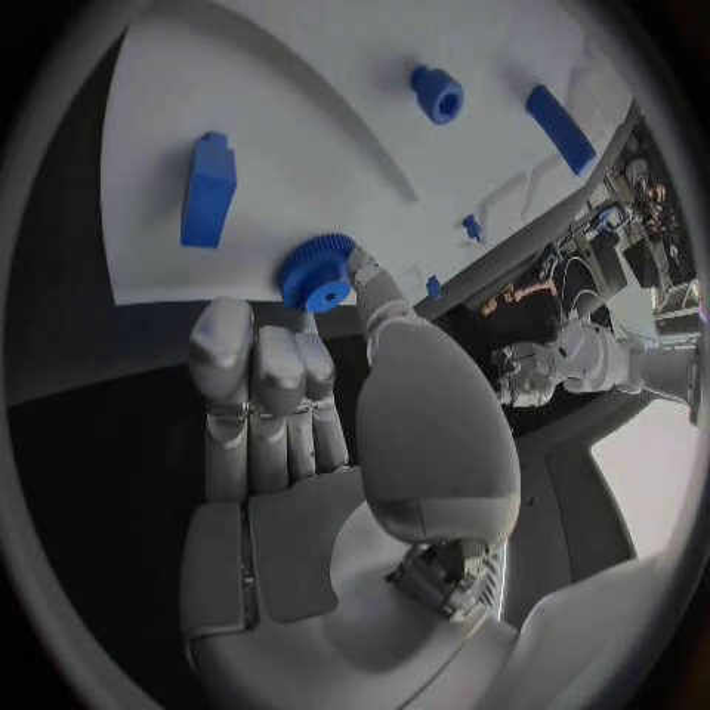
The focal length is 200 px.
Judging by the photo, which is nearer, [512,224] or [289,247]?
[289,247]

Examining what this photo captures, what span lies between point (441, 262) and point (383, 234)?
0.440 ft

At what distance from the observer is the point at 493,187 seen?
119mm

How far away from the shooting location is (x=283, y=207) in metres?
0.082

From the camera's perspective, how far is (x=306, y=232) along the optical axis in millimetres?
104

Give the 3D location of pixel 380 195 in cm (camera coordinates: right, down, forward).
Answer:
(1.8, -7.3, 10.0)

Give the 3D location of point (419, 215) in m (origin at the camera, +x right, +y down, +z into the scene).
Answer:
(0.052, -0.082, 0.129)

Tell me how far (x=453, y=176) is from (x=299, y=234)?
0.101 metres

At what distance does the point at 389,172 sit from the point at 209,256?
0.326ft

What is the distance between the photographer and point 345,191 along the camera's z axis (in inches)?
3.50

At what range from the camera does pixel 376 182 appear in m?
0.090

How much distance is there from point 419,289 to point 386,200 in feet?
0.655

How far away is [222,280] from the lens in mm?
102

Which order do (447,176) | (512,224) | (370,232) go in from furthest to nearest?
(512,224), (370,232), (447,176)

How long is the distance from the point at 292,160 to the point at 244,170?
1.9 cm

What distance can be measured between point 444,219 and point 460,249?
3.65 inches

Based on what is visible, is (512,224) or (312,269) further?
(512,224)

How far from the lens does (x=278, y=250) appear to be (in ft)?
0.347

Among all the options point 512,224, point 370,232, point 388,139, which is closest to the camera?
point 388,139

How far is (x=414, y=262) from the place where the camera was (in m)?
0.198

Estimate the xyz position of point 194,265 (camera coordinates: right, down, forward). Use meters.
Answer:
(-0.080, -0.037, 0.081)

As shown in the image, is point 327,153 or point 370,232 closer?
point 327,153

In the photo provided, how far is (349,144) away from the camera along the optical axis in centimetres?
6.6
